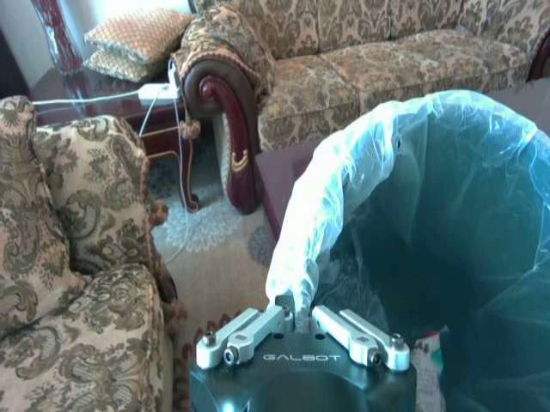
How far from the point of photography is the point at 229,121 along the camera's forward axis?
4.309 ft

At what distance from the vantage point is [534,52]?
154.5 centimetres

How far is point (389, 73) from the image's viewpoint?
144.9cm

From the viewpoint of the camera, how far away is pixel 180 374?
1.032m

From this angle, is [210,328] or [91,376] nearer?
[91,376]

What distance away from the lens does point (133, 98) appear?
1371mm

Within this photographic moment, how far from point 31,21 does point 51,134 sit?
1.496 meters

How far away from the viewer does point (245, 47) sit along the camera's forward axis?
4.364 feet

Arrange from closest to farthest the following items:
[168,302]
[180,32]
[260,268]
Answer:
1. [168,302]
2. [260,268]
3. [180,32]

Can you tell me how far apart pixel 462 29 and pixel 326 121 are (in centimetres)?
128.2

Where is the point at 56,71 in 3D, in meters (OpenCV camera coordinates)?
(-1.409, -0.642, 1.741)

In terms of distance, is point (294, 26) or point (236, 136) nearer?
point (236, 136)

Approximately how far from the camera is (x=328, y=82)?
144.0 centimetres

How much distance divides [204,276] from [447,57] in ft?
5.258

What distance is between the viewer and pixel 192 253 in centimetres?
141.6

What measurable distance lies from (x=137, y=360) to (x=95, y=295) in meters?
0.190

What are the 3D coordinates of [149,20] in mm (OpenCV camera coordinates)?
(-701, -760, 1497)

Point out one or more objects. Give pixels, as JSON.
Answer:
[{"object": "white bag", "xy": [403, 164]}]
